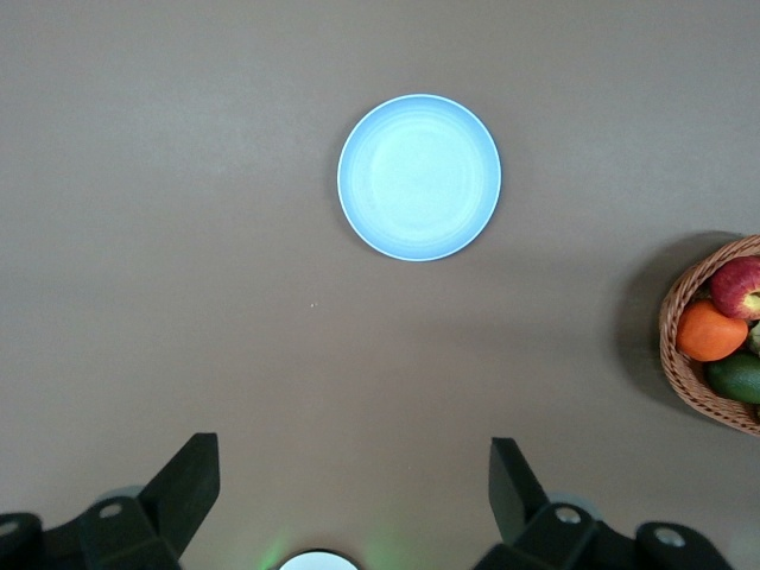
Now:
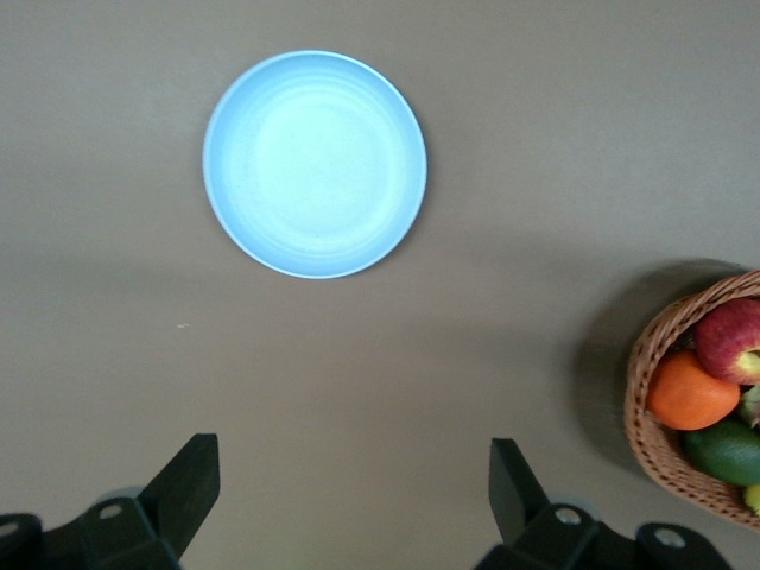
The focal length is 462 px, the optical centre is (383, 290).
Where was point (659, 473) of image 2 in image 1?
[690, 396]
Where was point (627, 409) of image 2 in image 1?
[662, 346]
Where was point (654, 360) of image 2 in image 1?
[680, 307]
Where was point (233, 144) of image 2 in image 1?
[355, 164]
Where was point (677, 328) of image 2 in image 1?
[696, 281]
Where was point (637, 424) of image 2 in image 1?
[671, 358]
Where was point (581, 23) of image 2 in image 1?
[608, 61]
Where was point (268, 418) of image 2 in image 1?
[379, 375]
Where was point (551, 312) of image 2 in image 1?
[597, 279]
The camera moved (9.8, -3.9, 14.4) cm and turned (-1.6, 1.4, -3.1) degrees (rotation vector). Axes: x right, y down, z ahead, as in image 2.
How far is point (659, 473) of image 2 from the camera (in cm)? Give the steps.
Match in image 1: (690, 396)
Lens distortion: small
Corrected for the turn = (690, 396) rotated by (1.6, -1.4, 3.1) degrees = (666, 397)
Parallax in y = 397 - 473 = -76 px
Pixels from centre = 397 - 290 = 107 px
Depth = (focal length * move down - pixels from centre * move ahead) / parallax = (462 * (-3.9) - 107 * 14.4) / (-76) = (-1801.8 - 1540.8) / (-76) = -3342.6 / (-76) = 44.0 cm
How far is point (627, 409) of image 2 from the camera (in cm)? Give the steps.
Match in image 1: (662, 346)
Lens distortion: small
Corrected for the turn = (662, 346) rotated by (1.6, -1.4, 3.1) degrees = (643, 347)
Parallax in y = 347 - 409 = -62 px
Pixels from centre = 347 - 290 = 57 px
Depth = (focal length * move down - pixels from centre * move ahead) / parallax = (462 * (-3.9) - 57 * 14.4) / (-62) = (-1801.8 - 820.8) / (-62) = -2622.6 / (-62) = 42.3 cm
